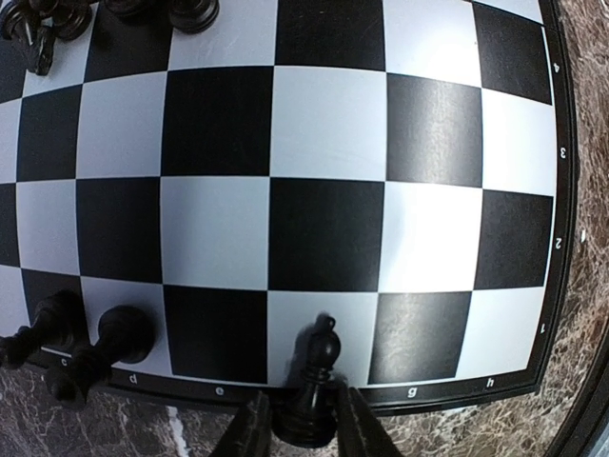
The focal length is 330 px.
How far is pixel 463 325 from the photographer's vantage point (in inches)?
3.64

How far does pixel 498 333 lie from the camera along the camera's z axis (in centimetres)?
9.3

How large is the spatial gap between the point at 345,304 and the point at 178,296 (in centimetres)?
4.9

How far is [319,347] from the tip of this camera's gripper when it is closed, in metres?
0.02

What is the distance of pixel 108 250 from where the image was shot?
9.0 centimetres

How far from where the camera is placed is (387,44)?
0.269 ft

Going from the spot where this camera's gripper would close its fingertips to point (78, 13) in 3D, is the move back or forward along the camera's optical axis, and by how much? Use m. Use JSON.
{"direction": "back", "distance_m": 0.017}

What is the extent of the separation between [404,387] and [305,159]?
0.258ft

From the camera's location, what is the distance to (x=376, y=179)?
0.09 m

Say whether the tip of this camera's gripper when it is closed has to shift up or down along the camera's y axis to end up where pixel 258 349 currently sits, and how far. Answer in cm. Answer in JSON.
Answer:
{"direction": "up", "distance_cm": 1.8}

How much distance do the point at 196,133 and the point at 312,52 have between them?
40 millimetres

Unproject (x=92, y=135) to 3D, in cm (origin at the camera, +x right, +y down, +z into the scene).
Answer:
(-6.4, -2.9, 8.6)

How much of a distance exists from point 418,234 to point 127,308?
90mm

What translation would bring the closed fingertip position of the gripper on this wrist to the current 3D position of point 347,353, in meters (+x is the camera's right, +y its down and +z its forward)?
(0.013, -0.017, 0.001)

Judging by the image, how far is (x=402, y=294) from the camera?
91 millimetres

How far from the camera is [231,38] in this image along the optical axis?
0.08 meters

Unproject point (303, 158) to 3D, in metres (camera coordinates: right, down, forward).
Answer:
(0.002, -0.019, 0.086)

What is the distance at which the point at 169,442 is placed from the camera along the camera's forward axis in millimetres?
118

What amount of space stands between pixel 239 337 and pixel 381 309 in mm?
43

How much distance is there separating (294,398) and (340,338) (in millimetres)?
22

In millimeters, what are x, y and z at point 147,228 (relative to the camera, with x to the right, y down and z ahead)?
(-43, -1, 89)

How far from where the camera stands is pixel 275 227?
8.9 centimetres
